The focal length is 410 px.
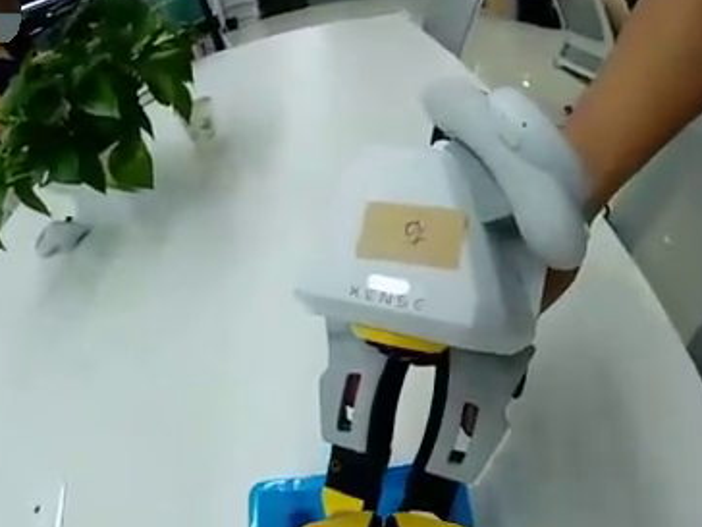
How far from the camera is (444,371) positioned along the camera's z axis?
160 mm

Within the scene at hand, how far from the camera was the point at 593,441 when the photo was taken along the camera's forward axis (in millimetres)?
226

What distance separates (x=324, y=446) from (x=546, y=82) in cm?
316.2

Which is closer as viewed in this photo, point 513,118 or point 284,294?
point 513,118

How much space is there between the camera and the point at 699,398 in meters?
0.22

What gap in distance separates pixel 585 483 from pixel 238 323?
0.32 meters

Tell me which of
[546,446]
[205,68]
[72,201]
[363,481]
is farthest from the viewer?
[205,68]

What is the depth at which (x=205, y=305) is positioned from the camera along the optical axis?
15.37 inches

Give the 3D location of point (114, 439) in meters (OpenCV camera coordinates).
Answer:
(-0.217, 0.147, 0.296)

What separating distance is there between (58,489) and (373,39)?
1.24m

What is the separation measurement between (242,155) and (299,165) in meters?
0.13

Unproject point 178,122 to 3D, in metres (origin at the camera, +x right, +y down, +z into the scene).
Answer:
(-0.400, -0.339, 0.853)

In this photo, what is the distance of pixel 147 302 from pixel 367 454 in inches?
13.74

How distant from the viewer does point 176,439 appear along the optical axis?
288mm

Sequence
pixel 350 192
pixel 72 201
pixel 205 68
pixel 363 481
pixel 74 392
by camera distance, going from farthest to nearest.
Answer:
pixel 205 68, pixel 72 201, pixel 74 392, pixel 363 481, pixel 350 192

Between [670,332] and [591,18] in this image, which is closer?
[670,332]

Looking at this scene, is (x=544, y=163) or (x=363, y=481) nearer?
(x=544, y=163)

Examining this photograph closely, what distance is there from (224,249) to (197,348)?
134 millimetres

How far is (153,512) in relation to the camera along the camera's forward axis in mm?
243

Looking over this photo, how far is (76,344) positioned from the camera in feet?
1.29

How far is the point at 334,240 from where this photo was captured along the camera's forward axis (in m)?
0.11

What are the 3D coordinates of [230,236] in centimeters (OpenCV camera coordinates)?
(-14.2, -3.5, 46.6)

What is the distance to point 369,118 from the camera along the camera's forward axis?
63.4cm
